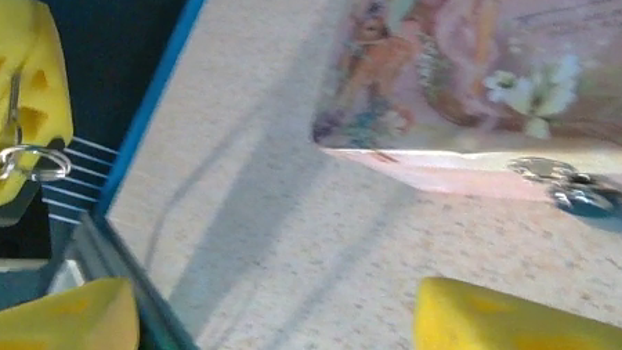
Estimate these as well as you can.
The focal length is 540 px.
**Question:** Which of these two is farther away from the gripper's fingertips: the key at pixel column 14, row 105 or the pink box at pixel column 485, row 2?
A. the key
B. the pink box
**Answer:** B.

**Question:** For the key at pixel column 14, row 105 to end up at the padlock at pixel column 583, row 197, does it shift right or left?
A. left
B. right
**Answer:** B.

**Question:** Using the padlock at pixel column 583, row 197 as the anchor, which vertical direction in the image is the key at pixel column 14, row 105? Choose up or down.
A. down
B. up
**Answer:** B.

